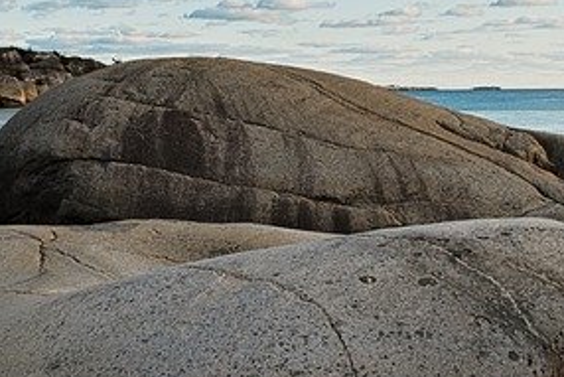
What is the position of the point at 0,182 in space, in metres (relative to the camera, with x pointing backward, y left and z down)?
(-16.05, 3.86, -0.08)

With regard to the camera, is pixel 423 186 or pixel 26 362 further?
pixel 423 186

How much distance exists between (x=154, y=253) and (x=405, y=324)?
4.96 metres

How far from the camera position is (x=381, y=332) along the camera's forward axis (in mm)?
7065

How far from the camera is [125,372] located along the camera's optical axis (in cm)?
702

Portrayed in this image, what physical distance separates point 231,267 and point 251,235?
13.9 ft

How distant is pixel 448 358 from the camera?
697cm

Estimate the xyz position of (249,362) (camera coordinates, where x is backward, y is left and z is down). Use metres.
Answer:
(-6.91, 0.19, 1.01)

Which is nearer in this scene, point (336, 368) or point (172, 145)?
point (336, 368)

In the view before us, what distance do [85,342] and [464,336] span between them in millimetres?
2323

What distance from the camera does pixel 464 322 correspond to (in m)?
7.17

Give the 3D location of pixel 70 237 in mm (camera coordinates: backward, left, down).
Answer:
(-11068, 2000, 465)

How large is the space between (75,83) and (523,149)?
21.5 ft

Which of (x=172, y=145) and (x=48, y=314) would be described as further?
(x=172, y=145)

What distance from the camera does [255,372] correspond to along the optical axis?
6.85 m

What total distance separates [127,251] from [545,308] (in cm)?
497

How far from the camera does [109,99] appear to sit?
15931mm

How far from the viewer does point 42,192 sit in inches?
618

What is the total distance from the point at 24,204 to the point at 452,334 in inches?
388

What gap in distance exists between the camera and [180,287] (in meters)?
7.72

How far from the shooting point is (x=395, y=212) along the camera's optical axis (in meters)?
15.5
